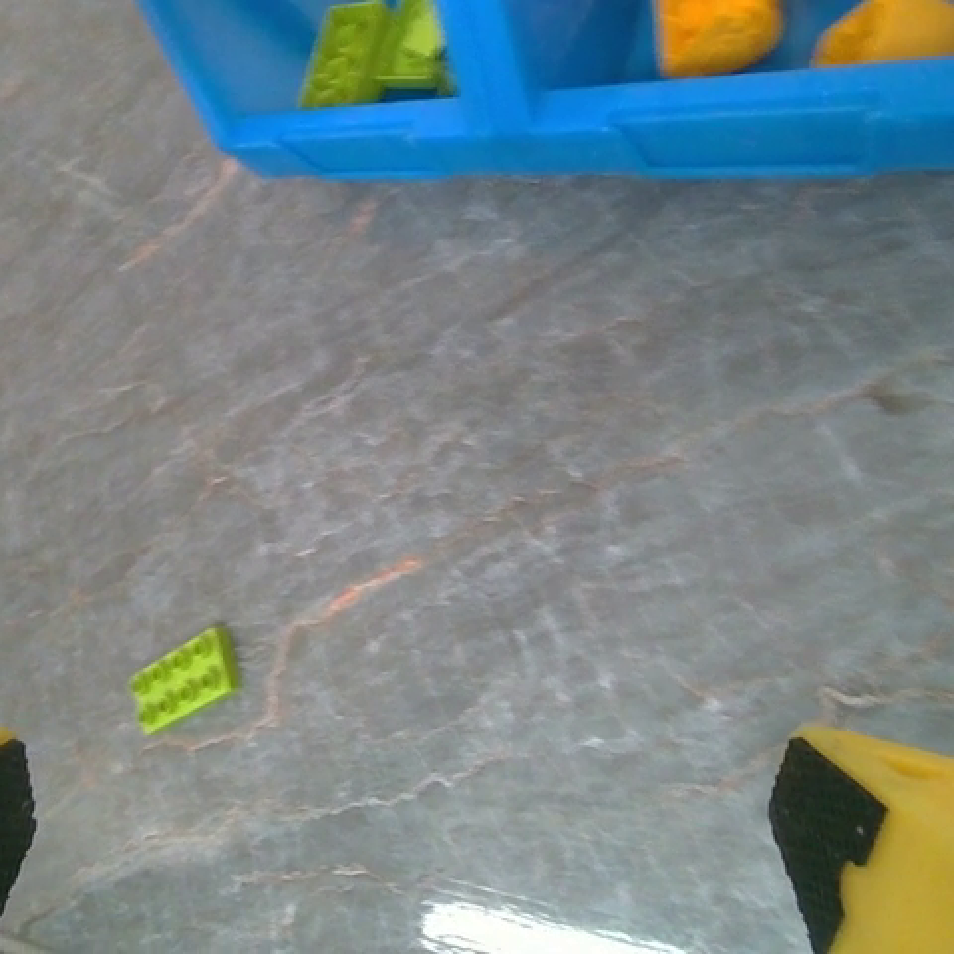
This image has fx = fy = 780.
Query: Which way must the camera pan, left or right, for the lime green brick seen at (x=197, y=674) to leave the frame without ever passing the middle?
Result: right
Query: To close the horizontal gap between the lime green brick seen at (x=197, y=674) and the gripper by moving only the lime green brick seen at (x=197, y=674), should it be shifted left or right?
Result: right
